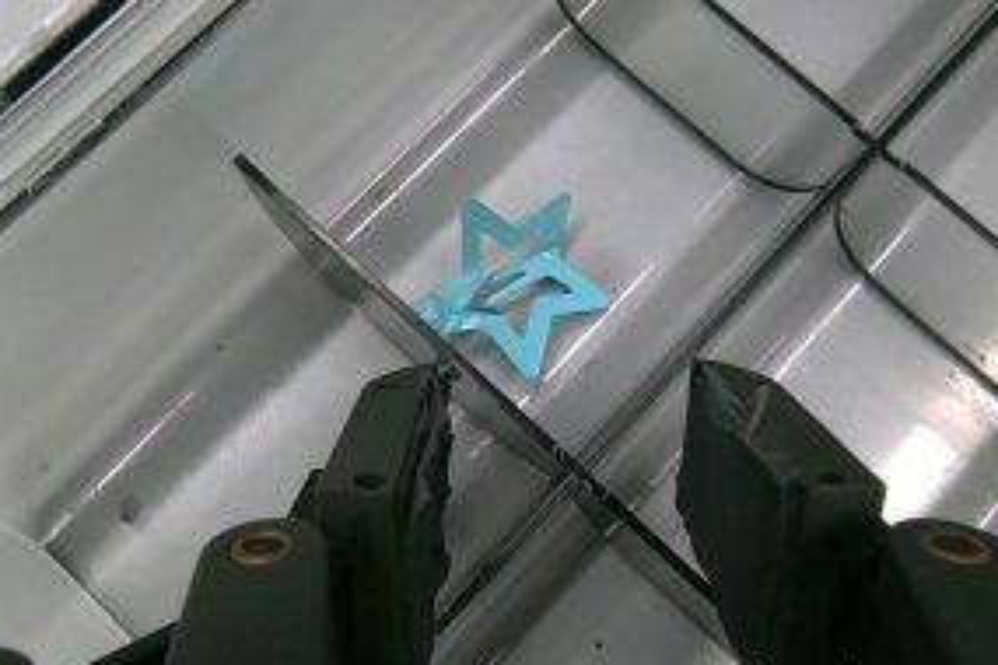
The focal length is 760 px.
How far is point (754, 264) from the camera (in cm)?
12.1
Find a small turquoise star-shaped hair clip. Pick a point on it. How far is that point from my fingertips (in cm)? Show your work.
Where the fingertips would meet: pixel (580, 463), depth ≈ 11.2 cm
Small turquoise star-shaped hair clip: pixel (456, 309), depth ≈ 11.4 cm
Forward = object depth - fingertip depth = 11.4 - 11.2 = 0.2 cm
Right of the fingertips ≈ -1.8 cm
Down from the fingertips ≈ -2.3 cm
Total distance = √(forward² + right² + down²) = √(0.2² + (-1.8)² + (-2.3)²) = 2.9 cm
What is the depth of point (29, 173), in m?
0.122
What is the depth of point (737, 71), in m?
0.127
